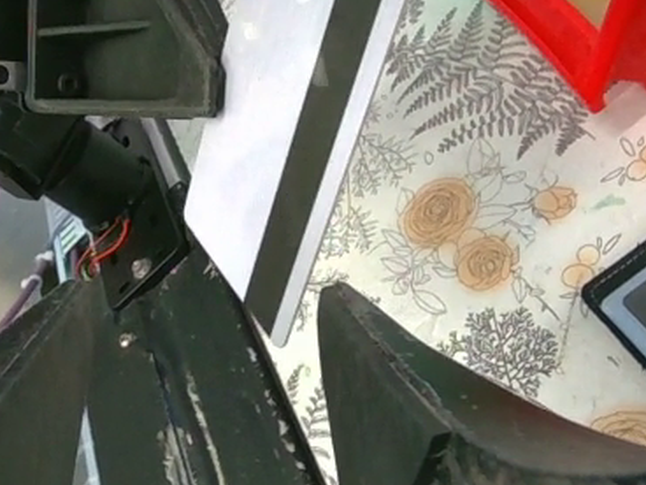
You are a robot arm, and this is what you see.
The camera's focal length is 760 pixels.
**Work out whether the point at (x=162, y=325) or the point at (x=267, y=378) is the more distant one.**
point at (x=162, y=325)

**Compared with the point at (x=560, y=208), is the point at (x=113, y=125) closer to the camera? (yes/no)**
No

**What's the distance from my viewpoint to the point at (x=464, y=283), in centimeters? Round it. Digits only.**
36

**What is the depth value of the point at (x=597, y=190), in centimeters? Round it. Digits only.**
34

